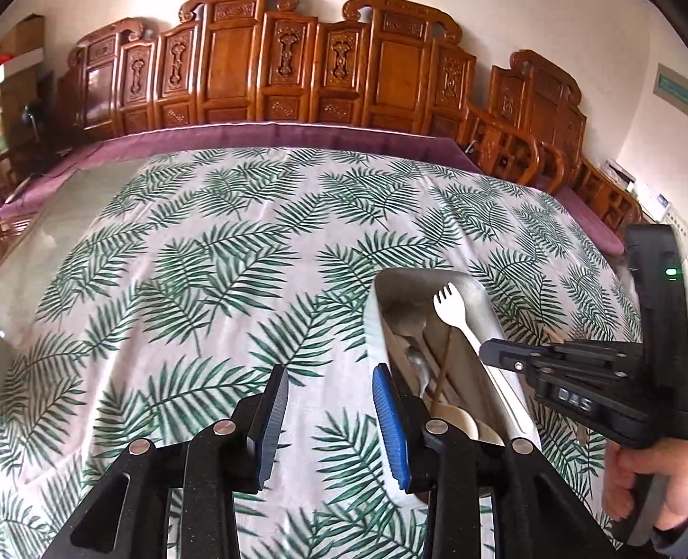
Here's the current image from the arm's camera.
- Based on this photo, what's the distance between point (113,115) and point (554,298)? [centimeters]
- Just about 171.9 centimeters.
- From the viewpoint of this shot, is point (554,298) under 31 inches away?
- Yes
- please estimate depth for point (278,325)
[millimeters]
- The camera is 274 millimeters from point (278,325).
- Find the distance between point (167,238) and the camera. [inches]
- I'd estimate 13.4 inches.
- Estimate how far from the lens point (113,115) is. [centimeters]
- Somewhere near 89.1 centimeters.
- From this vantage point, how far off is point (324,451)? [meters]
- I'd say 0.199 meters.
